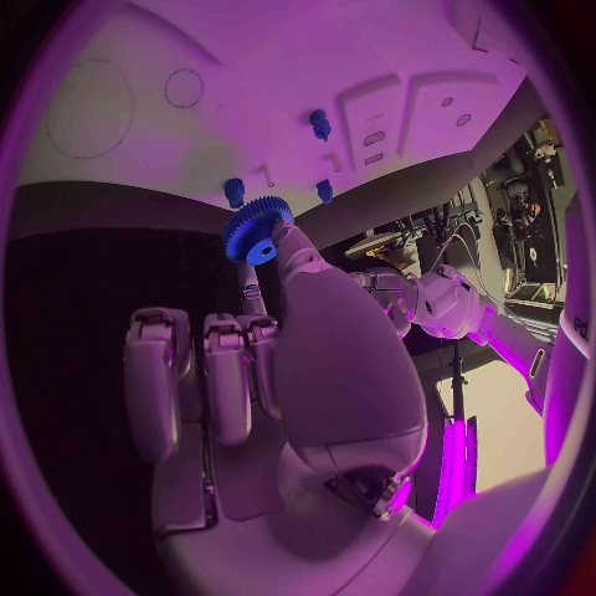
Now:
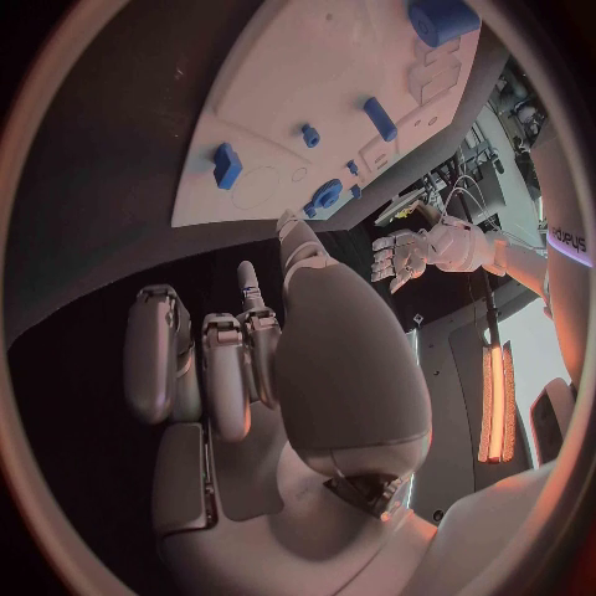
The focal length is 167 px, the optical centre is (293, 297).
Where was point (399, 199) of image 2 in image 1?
[373, 236]
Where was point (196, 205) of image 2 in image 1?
out of view
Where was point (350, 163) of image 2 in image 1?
[320, 117]
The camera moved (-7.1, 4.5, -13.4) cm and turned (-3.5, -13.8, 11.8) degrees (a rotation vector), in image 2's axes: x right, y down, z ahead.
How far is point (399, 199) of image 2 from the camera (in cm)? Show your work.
Same point in image 1: (373, 236)
Lens distortion: too large to triangulate
Depth ≈ 135.2 cm
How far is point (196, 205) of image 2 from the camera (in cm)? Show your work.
Same point in image 1: out of view, so can't triangulate
Depth ≈ 14.8 cm
